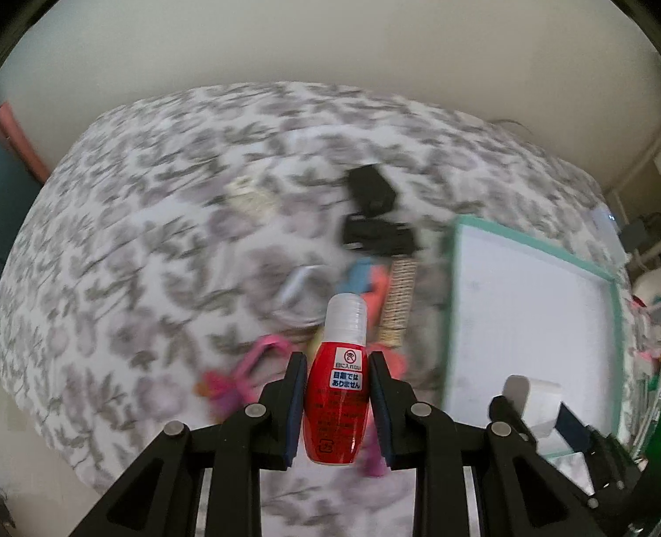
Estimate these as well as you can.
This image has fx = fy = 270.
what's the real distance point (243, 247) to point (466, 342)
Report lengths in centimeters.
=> My estimate is 22.9 centimetres.
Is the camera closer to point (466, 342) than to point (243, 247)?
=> Yes.
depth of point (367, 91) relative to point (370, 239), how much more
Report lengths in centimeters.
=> That's about 14.1 centimetres.
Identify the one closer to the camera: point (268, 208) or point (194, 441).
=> Point (194, 441) is closer to the camera.
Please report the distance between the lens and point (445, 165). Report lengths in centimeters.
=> That's 30.2 centimetres.
